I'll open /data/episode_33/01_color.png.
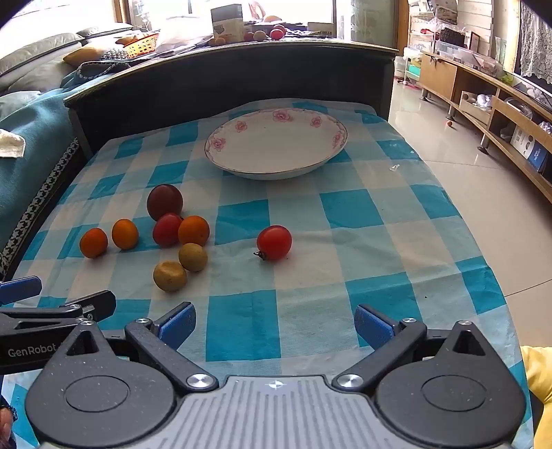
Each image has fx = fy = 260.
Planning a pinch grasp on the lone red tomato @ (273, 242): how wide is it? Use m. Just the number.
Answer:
0.030
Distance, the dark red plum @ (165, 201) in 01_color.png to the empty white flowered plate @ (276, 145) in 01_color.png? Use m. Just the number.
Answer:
0.176
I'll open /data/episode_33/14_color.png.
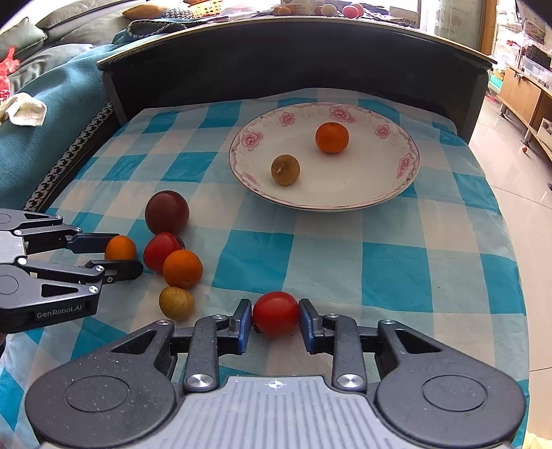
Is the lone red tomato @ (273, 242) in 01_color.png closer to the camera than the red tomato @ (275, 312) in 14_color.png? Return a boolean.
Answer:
False
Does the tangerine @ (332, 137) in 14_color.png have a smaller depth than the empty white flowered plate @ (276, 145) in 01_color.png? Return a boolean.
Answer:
True
